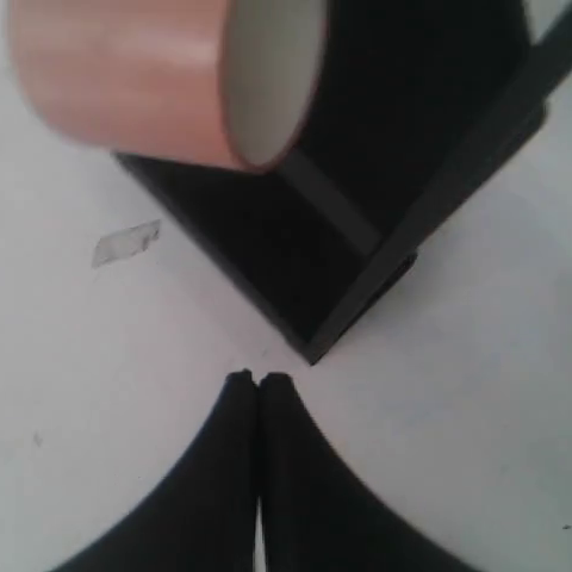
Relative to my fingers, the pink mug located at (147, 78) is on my left.
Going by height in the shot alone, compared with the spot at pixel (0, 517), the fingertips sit higher.
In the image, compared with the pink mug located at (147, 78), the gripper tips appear lower.
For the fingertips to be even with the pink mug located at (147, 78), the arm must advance 0.091 m.
